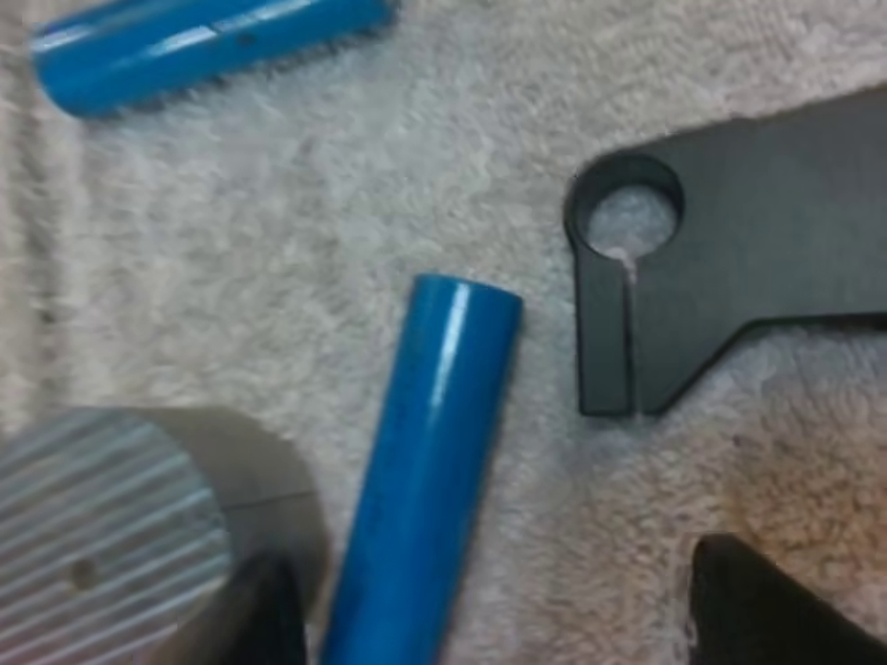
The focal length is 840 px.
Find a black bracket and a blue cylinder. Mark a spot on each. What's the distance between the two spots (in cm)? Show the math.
Black bracket: pixel (778, 197), depth ≈ 11.6 cm
Blue cylinder: pixel (410, 532), depth ≈ 12.3 cm
Difference in the image plane ≈ 6.9 cm
Depth difference = 12.3 - 11.6 = 0.7 cm
Straight-line distance = √(difference in the image plane² + depth difference²) = √(6.9² + 0.7²) = 6.9 cm
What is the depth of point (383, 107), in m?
0.149
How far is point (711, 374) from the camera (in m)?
0.128
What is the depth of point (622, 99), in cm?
13.7
